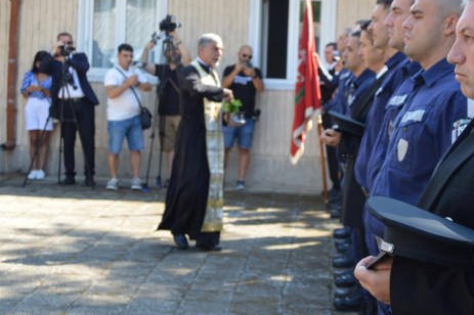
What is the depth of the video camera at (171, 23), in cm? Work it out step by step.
Opposite edges: (159, 30), (174, 17)
Physical size ≈ 26.8 cm
Apparent size = sqrt((174 - 159)^2 + (30 - 17)^2) = 20 px
Focal length ≈ 900 px
Distance = focal length * physical size / apparent size = 900 * 26.8 / 20 = 1206.0 cm
